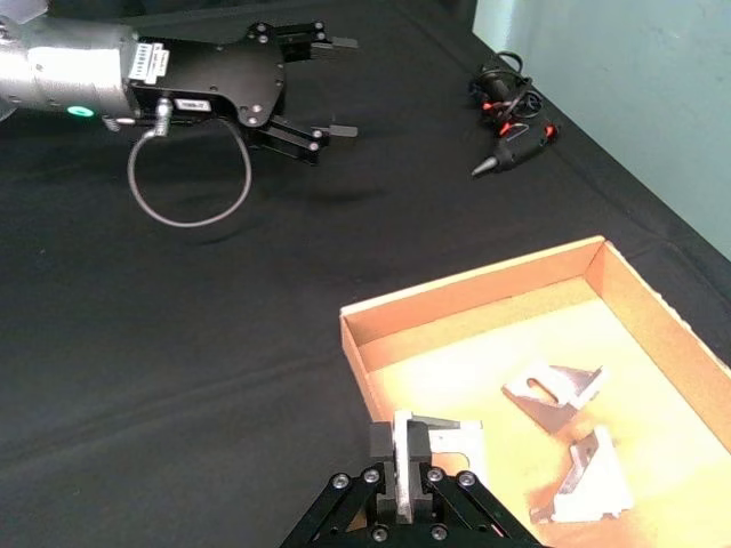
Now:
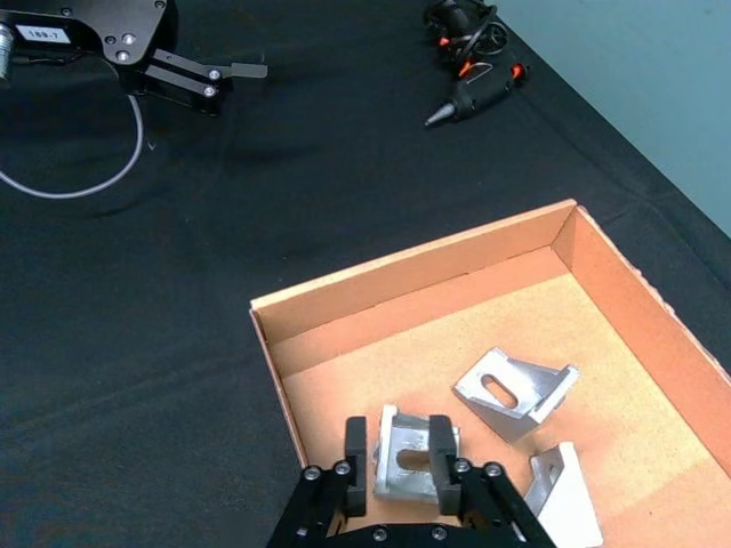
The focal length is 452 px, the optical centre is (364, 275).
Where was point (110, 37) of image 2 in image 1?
[243, 106]
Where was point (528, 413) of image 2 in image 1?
[568, 402]
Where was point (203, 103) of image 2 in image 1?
[306, 155]
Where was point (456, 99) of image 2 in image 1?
[498, 154]
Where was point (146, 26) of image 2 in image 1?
[269, 99]
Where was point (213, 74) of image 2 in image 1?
[316, 134]
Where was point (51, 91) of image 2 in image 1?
[165, 145]
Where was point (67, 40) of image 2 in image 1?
[209, 109]
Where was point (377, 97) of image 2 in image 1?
[429, 151]
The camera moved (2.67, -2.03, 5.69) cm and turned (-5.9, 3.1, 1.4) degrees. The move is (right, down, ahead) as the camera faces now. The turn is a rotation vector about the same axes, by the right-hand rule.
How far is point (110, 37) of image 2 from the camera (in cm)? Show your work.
In image 1: (243, 106)
Lens distortion: small
Without the rotation = (243, 106) rotated by (5.9, -3.1, -1.4) degrees = (205, 51)
Disparity in x = 205 - 110 = 95 px
Pixels from centre = 205 - 364 = -159 px
Depth = (focal length * move right - pixels from centre * move ahead) / disparity = (452 * 2.67 - (-159) * 5.69) / 95 = (1206.84 - (-904.71)) / 95 = 2111.55 / 95 = 22.2 cm
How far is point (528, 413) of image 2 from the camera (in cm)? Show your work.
In image 1: (568, 402)
Lens distortion: small
Without the rotation = (568, 402) rotated by (5.9, -3.1, -1.4) degrees = (537, 346)
Disparity in y = 346 - 413 = -67 px
Pixels from centre = 346 - 275 = 71 px
Depth = (focal length * move down - pixels from centre * move ahead) / disparity = (452 * (-2.03) - 71 * 5.69) / (-67) = (-917.56 - 403.99) / (-67) = -1321.55 / (-67) = 19.7 cm
